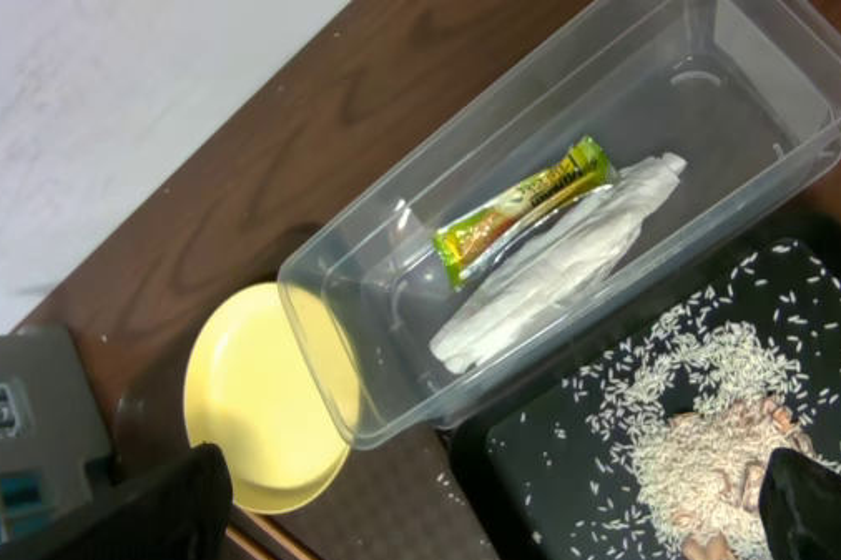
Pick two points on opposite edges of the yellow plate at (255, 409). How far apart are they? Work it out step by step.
Actual span ≈ 18.2 cm
Edges: (211, 315), (296, 506)
Apparent span = sqrt((296 - 211)^2 + (506 - 315)^2) = 209 px
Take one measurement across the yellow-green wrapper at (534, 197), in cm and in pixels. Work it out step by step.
Actual span ≈ 13.2 cm
Edges: (443, 262), (602, 151)
Apparent span = sqrt((602 - 443)^2 + (262 - 151)^2) = 194 px
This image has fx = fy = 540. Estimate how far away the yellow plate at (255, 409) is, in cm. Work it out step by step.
Depth = focal length * actual span / apparent span = 540 * 18.2 / 209 = 47.0 cm
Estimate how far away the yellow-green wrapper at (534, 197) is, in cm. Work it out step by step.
Depth = focal length * actual span / apparent span = 540 * 13.2 / 194 = 36.7 cm
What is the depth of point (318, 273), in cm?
35.4
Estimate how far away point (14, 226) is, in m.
0.498
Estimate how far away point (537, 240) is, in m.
0.360
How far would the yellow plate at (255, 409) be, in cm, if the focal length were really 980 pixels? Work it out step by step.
Depth = focal length * actual span / apparent span = 980 * 18.2 / 209 = 85.3 cm
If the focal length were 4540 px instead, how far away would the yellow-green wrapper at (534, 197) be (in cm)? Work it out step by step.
Depth = focal length * actual span / apparent span = 4540 * 13.2 / 194 = 308.9 cm
